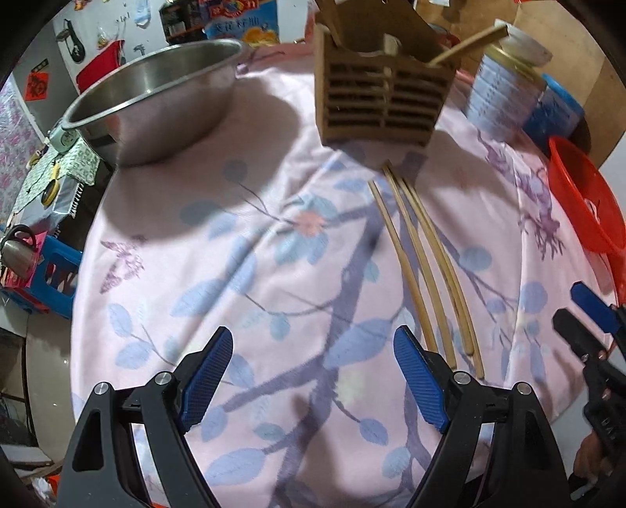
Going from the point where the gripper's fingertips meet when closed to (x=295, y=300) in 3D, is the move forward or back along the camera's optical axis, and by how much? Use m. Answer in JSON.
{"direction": "forward", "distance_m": 0.049}

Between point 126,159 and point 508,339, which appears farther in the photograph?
point 126,159

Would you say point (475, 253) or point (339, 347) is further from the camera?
point (475, 253)

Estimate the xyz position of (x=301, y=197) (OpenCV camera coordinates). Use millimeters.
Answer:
(-12, -63, 218)

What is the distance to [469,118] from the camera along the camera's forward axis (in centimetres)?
31.4

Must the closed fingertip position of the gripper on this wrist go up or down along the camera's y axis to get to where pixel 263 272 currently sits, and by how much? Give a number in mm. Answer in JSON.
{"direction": "up", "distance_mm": 29}

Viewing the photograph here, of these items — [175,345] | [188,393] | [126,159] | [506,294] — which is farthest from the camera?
[126,159]

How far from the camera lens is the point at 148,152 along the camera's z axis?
21.1 centimetres

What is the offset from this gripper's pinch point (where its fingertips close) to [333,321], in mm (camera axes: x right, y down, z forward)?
(14, 6, 43)

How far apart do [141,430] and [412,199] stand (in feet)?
1.08

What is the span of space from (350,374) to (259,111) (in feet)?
1.11

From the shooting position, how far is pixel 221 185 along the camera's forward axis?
0.737ft

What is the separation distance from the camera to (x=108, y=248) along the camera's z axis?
189mm

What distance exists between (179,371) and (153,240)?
17.5cm

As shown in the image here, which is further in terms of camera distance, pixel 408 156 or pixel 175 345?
pixel 408 156

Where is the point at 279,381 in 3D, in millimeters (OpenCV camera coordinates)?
(-24, 82, 154)

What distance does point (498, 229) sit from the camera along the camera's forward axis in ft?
0.70

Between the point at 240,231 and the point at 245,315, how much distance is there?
0.244 ft

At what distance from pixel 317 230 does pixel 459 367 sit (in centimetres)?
16.9

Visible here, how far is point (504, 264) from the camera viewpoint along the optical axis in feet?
0.64

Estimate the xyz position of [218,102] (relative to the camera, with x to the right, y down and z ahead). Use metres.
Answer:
(-0.118, -0.201, 0.228)

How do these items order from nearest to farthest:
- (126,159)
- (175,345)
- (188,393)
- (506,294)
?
(188,393) < (175,345) < (506,294) < (126,159)

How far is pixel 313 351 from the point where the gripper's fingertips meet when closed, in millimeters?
43

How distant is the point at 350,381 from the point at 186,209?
214mm

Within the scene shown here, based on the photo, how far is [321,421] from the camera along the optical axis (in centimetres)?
14.3

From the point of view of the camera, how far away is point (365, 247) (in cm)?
20.0

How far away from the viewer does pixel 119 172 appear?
22.7 centimetres
